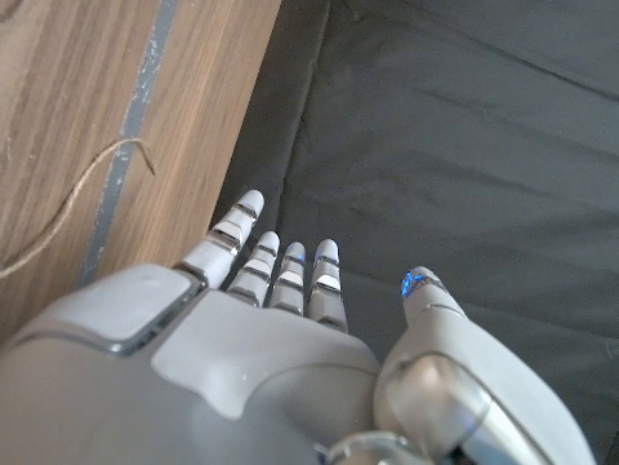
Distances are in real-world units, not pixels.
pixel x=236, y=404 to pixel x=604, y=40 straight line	73.2cm
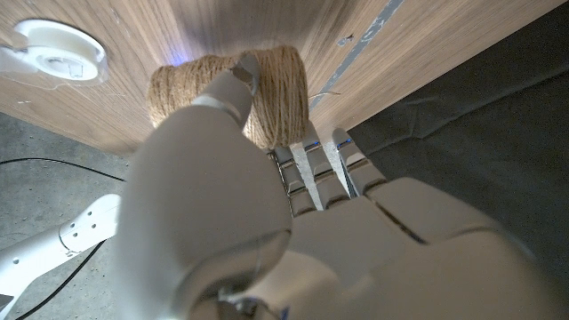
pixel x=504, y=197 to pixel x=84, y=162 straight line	117.9cm
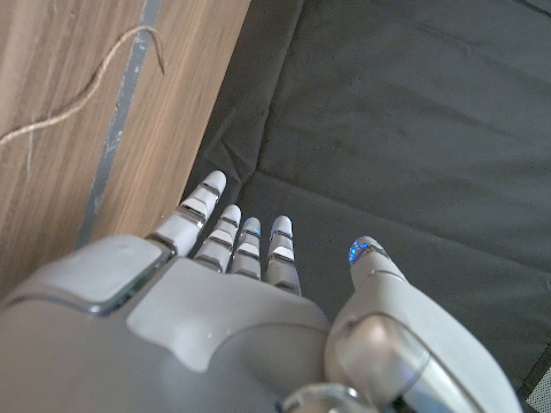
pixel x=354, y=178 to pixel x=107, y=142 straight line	40.4cm
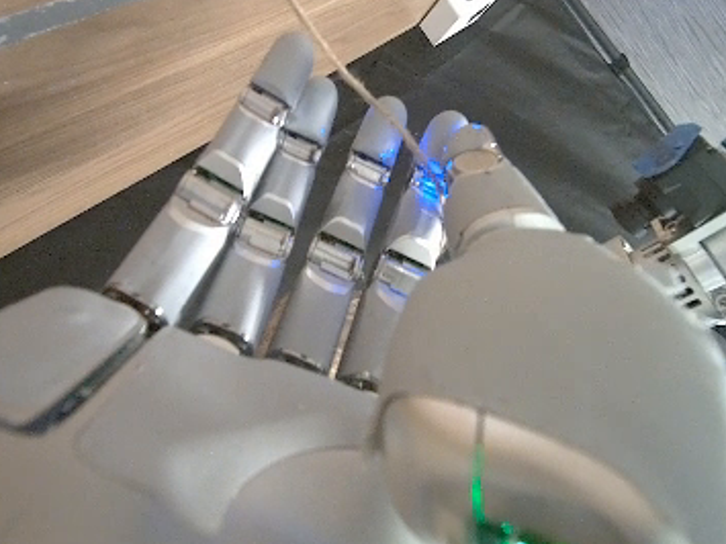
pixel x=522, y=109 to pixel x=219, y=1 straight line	65.1cm
